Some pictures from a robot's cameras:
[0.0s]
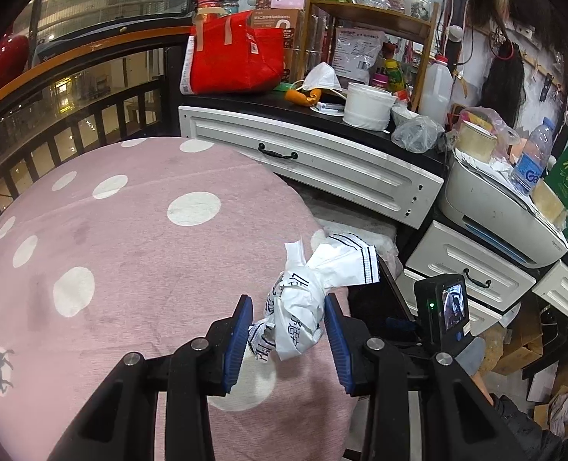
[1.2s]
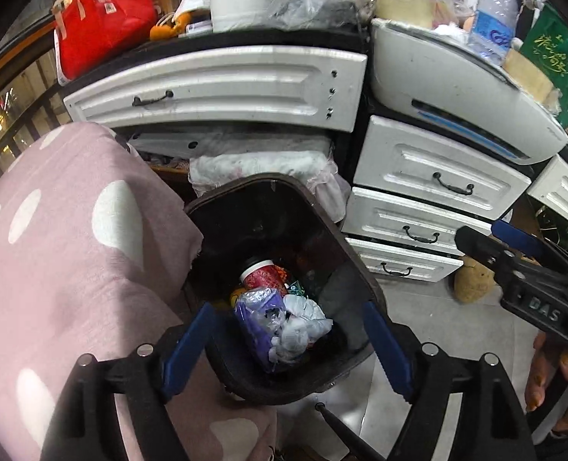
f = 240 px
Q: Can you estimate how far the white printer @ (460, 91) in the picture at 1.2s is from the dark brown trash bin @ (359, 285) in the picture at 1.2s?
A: Approx. 32.5 cm.
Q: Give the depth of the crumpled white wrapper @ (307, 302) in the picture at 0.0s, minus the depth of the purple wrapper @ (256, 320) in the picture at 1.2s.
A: -30.7 cm.
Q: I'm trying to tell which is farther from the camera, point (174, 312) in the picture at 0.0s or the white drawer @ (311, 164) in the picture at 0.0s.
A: The white drawer @ (311, 164) in the picture at 0.0s.
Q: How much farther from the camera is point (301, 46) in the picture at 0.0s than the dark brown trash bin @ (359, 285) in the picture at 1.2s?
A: 25.7 cm.
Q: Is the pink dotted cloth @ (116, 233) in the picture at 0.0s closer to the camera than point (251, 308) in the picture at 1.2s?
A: Yes.
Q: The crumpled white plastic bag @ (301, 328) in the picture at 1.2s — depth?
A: Approx. 41.4 cm.
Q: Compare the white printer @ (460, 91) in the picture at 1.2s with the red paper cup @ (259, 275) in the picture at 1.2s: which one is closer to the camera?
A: The white printer.
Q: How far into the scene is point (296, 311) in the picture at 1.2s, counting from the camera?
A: Approx. 43.5 cm.
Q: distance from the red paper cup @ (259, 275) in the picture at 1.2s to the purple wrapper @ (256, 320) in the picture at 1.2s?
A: Approx. 10.4 cm.
